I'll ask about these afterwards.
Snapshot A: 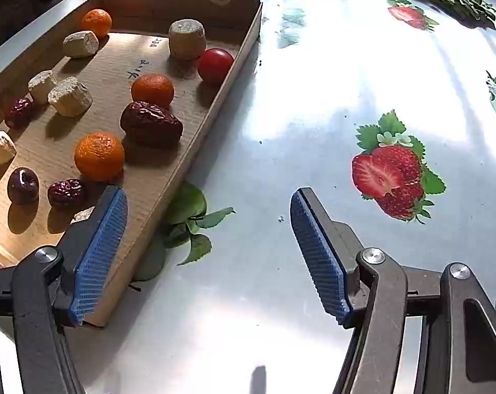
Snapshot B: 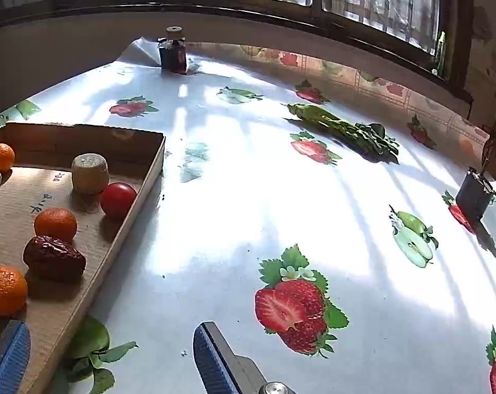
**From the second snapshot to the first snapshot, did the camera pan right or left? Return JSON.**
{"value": "left"}

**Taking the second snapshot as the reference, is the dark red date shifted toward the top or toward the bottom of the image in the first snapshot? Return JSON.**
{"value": "toward the top"}

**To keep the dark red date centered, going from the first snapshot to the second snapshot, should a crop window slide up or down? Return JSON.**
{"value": "down"}

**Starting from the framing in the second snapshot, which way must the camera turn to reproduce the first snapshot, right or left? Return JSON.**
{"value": "left"}

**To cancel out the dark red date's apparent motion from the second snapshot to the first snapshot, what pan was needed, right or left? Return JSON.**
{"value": "right"}

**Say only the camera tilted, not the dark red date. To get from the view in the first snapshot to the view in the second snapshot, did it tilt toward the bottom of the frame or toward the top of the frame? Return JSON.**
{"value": "toward the top of the frame"}

